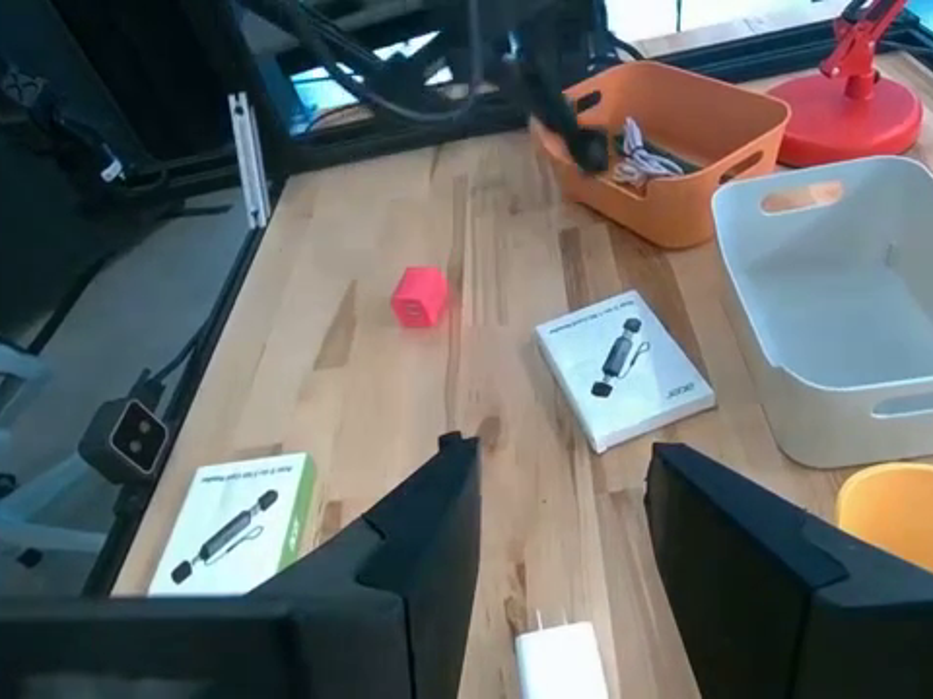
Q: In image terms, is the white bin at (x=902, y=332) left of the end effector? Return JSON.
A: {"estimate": false}
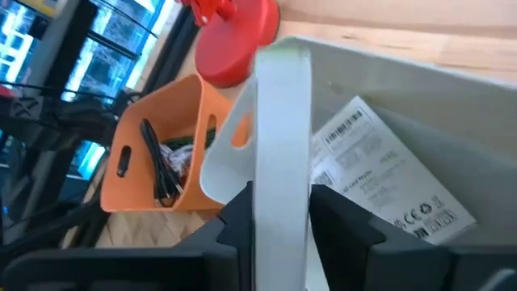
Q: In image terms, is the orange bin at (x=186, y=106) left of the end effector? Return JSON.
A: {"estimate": true}
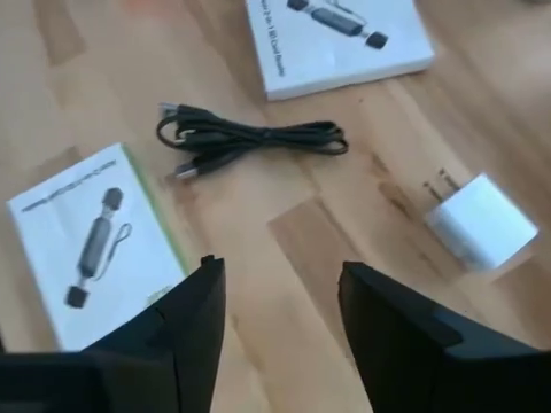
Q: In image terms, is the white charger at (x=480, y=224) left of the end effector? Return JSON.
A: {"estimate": false}
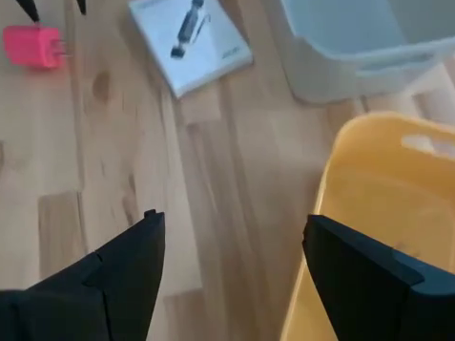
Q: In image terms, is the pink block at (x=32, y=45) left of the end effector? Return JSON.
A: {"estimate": true}
